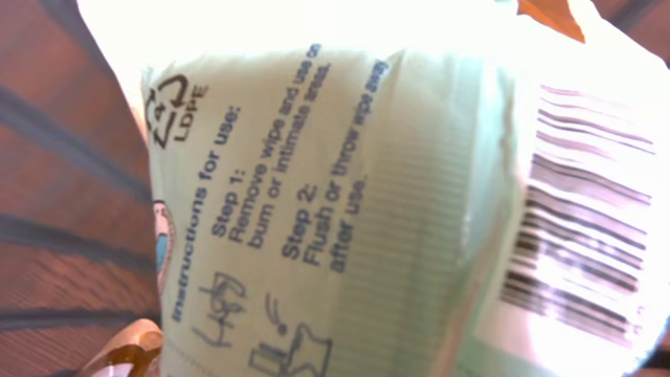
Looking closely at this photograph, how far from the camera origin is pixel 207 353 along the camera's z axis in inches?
2.17

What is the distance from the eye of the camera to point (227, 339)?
0.06 metres

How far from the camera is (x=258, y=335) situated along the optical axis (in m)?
0.06

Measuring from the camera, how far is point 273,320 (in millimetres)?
54
